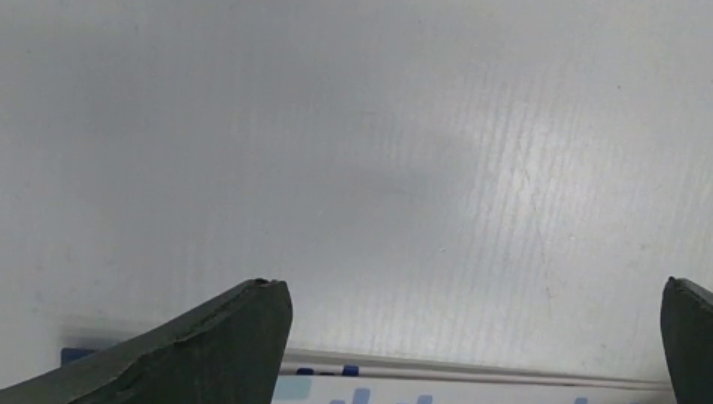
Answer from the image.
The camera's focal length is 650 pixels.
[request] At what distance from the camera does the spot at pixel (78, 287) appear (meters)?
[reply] The depth is 0.242m.
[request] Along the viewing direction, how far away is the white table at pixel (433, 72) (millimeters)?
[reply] Estimated at 230mm.
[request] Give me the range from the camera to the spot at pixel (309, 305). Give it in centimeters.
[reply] 24.4cm from the camera.
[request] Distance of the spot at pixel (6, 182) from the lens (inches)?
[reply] I'd say 9.3in.
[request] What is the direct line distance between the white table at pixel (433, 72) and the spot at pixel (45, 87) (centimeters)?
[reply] 12.6cm
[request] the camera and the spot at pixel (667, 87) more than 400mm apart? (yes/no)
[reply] No.
